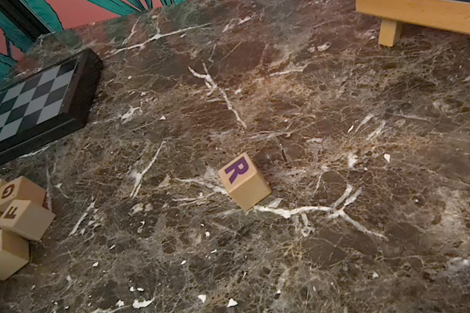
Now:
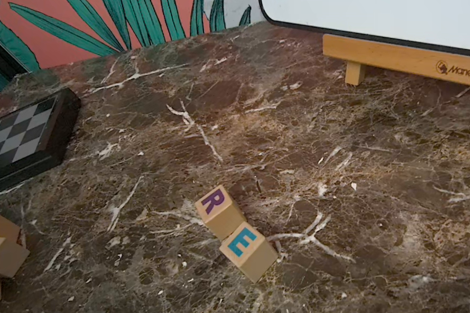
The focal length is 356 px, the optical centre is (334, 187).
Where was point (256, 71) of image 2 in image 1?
[281, 31]
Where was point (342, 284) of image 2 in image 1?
[374, 263]
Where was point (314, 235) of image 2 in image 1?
[343, 209]
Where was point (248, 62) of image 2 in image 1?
[273, 21]
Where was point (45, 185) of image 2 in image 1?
[69, 148]
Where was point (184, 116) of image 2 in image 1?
[206, 79]
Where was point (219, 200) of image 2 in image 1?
[243, 168]
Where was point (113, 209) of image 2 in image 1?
[135, 175]
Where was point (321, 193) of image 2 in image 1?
[351, 164]
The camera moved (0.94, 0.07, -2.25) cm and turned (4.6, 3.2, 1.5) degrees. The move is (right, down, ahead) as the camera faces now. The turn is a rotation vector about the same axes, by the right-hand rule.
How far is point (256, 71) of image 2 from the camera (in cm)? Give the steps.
In image 1: (281, 31)
Lens distortion: small, but non-square pixels can throw off triangulation
Estimated depth ≈ 49.2 cm
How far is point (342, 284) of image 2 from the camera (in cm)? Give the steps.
In image 1: (374, 263)
Lens distortion: small, but non-square pixels can throw off triangulation
Estimated depth ≈ 27.3 cm
